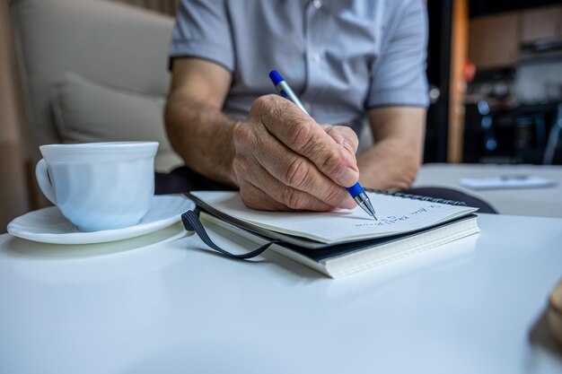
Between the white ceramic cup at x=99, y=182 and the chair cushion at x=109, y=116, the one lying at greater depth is the chair cushion.
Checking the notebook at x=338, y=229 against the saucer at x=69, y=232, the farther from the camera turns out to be the saucer.
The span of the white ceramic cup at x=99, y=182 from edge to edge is 8.8 centimetres.
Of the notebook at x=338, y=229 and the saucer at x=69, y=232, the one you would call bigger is the notebook.
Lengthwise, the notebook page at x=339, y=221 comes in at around 20.5 centimetres.
